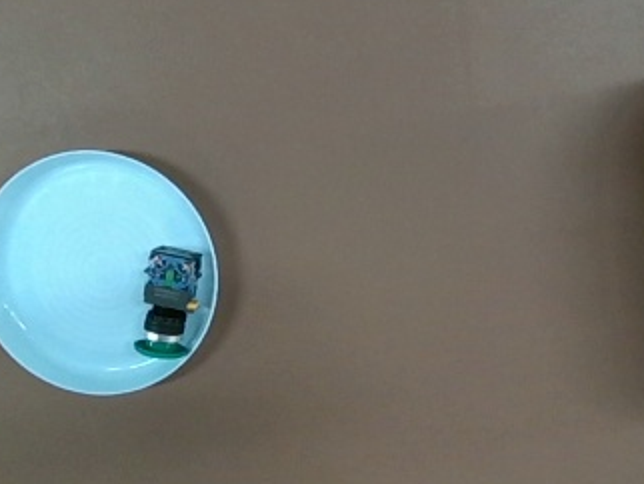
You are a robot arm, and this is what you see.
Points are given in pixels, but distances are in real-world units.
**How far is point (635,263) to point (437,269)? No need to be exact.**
about 0.14 meters

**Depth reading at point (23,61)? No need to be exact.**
about 0.58 meters

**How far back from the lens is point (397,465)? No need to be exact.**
about 0.60 meters

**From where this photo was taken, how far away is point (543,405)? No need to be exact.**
about 0.58 meters

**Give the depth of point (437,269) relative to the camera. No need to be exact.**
about 0.57 meters

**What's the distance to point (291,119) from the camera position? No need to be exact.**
about 0.56 meters

